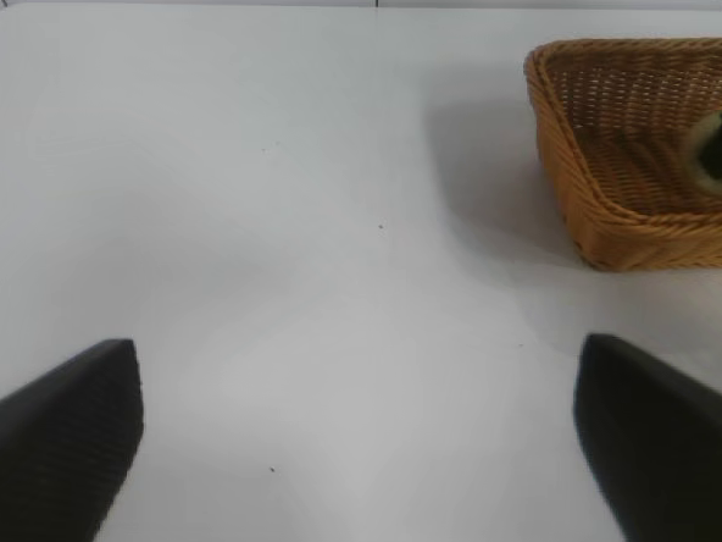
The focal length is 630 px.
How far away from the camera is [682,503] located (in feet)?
0.298

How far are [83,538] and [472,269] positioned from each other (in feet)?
1.251

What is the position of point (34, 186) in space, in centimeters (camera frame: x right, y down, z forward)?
(-24.9, -6.5, 48.5)

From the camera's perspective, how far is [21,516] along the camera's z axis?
0.279 feet

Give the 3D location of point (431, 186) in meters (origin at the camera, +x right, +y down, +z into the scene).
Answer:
(0.057, -0.069, 0.509)

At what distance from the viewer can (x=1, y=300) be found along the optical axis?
0.424 meters

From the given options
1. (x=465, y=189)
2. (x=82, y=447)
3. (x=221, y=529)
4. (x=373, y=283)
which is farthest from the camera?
(x=465, y=189)

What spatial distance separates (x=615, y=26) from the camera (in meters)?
0.662

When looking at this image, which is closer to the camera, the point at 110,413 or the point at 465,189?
the point at 110,413

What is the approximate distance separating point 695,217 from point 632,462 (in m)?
0.334

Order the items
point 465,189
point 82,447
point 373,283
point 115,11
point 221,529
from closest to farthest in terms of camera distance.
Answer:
point 82,447, point 221,529, point 373,283, point 465,189, point 115,11

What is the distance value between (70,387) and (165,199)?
0.407 m

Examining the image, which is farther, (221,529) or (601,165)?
(601,165)

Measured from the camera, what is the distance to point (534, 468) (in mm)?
376

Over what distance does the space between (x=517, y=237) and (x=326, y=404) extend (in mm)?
198

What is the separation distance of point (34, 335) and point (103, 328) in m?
0.041

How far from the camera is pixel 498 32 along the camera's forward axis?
2.113 feet

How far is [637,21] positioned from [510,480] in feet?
1.752

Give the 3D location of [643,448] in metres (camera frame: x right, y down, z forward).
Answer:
(0.045, 0.028, 0.101)

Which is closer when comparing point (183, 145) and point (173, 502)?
point (173, 502)

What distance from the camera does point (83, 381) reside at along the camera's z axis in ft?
0.334

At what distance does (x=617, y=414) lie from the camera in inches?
4.28

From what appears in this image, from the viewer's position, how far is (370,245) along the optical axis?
0.468 meters
